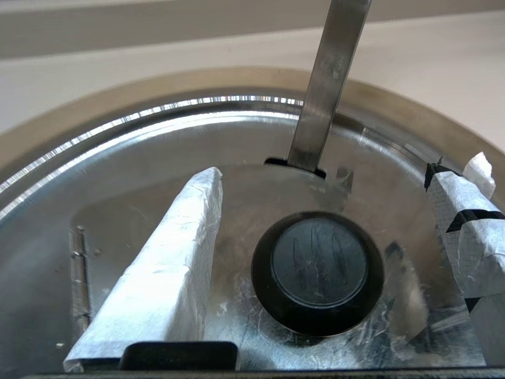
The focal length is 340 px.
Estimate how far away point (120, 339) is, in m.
0.061
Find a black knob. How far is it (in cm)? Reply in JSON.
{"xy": [319, 271], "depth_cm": 10.6}
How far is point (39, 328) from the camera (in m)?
0.122
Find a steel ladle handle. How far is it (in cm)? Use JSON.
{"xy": [329, 78], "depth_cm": 14.2}
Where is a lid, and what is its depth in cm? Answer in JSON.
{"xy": [134, 152], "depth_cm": 16.7}
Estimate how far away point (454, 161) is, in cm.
16.2
